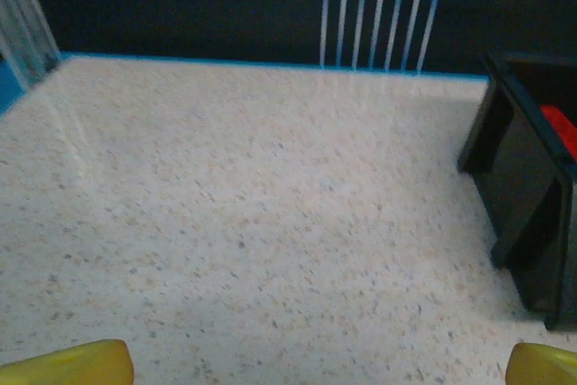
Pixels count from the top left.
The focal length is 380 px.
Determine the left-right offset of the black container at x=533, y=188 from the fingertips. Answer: 108 millimeters right
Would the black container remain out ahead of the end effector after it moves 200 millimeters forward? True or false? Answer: false
